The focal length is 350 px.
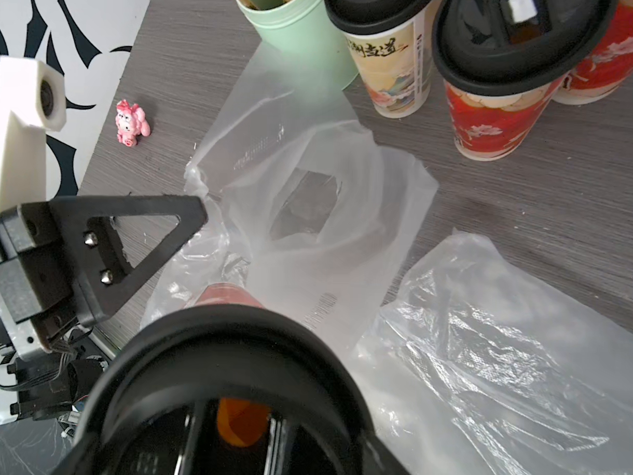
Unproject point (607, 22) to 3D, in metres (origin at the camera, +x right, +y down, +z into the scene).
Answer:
(0.152, -0.109, 0.240)

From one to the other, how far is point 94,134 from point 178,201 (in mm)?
643

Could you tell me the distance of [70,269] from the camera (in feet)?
0.53

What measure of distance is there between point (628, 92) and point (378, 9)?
25.5 cm

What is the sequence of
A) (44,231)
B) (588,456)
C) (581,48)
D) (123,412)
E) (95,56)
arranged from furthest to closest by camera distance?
(95,56)
(588,456)
(581,48)
(44,231)
(123,412)

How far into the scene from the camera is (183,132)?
1.776ft

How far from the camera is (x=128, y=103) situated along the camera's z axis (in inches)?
21.39

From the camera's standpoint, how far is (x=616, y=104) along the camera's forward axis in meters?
0.39

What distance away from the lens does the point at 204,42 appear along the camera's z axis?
55.8 cm

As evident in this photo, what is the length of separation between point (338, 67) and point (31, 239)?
1.223ft

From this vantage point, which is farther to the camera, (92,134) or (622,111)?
(92,134)

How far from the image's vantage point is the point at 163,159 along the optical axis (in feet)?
1.79

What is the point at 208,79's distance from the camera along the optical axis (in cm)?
54.2

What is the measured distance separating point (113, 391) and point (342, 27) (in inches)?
11.50

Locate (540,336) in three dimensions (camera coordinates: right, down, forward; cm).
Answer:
(19.3, 8.4, 37.0)

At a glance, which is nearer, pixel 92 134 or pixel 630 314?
pixel 630 314

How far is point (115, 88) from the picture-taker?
615 millimetres

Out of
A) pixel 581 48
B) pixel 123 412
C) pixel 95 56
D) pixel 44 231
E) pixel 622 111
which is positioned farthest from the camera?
pixel 95 56

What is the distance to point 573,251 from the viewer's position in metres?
0.38

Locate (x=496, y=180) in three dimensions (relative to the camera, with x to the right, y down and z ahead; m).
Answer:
(0.171, -0.052, 0.407)

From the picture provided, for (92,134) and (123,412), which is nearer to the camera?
(123,412)

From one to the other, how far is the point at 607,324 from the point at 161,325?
39.3 cm

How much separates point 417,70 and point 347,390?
325mm
